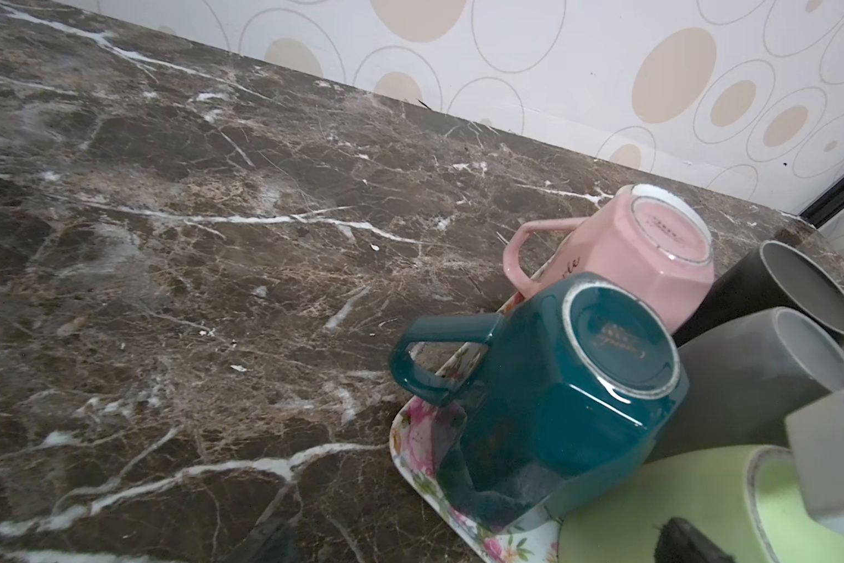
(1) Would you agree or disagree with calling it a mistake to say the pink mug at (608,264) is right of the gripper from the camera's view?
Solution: disagree
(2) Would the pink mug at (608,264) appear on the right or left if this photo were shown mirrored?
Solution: left
